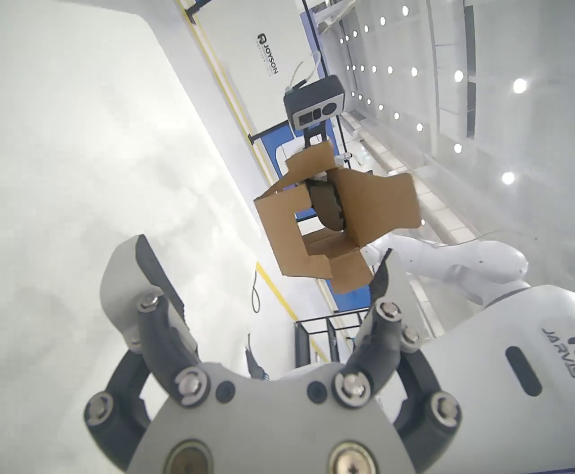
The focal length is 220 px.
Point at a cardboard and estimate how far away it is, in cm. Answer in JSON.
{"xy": [376, 204], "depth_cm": 16.3}
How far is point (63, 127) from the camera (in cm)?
21.7
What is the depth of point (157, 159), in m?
0.35
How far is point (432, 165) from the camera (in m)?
4.82
